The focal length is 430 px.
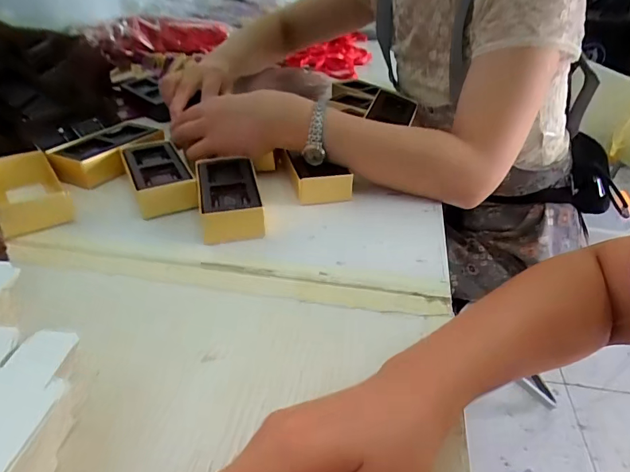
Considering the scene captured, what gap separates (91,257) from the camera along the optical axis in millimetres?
374

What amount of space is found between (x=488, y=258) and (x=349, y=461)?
0.609 meters

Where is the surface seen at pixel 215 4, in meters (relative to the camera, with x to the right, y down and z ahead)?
(-0.240, -0.564, 1.056)

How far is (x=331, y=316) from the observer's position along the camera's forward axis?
315mm

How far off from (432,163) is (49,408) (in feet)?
1.164

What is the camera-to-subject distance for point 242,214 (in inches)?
14.69

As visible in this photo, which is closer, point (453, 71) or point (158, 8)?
point (453, 71)

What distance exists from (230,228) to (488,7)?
0.361 m

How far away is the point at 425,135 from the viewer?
16.76 inches

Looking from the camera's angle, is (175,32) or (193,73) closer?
(193,73)

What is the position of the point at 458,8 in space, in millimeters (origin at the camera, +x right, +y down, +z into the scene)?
(170, -267, 494)

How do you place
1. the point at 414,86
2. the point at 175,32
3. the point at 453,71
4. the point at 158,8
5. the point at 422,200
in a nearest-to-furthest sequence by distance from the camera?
1. the point at 422,200
2. the point at 453,71
3. the point at 414,86
4. the point at 175,32
5. the point at 158,8

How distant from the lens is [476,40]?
47.4cm

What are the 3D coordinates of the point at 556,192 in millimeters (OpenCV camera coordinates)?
(404, -72, 692)

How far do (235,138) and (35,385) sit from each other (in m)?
0.310

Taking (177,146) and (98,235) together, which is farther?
(177,146)

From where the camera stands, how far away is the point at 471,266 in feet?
2.325

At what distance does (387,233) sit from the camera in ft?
1.314

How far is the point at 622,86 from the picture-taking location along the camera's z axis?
0.838m

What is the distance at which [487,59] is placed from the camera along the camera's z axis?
0.429 m

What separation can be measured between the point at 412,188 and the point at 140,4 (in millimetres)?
877

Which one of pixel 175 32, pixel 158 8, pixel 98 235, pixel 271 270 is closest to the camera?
pixel 271 270

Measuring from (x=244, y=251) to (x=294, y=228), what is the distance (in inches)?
2.19
